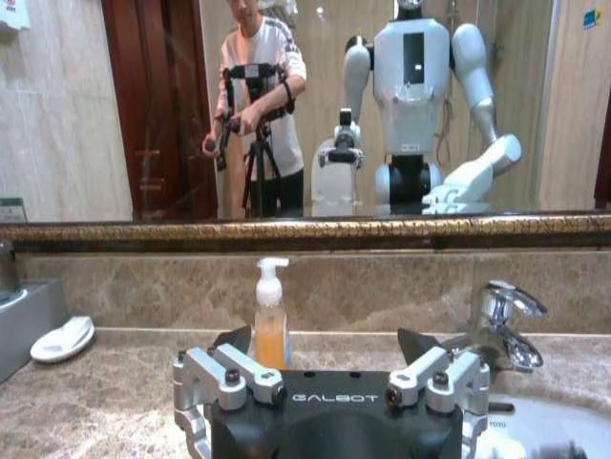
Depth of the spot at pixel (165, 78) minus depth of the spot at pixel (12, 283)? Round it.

About 126 centimetres

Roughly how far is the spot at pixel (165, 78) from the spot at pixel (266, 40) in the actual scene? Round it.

About 95 centimetres

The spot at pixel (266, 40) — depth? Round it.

About 123 centimetres

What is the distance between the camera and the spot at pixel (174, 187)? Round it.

About 200 centimetres

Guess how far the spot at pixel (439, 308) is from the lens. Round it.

About 59 centimetres

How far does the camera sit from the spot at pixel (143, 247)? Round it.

About 60 centimetres

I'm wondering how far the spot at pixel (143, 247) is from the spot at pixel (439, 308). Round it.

About 58 centimetres

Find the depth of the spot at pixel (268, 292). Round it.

About 50 centimetres

